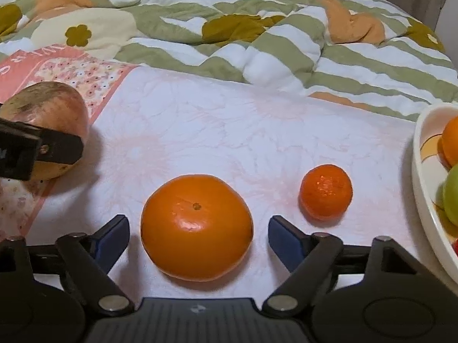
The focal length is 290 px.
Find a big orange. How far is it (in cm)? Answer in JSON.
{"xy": [196, 223], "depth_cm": 13.4}
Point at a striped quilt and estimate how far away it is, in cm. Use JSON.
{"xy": [204, 11], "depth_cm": 67.9}
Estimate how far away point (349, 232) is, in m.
0.173
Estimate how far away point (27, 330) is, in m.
0.042
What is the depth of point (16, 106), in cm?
16.1
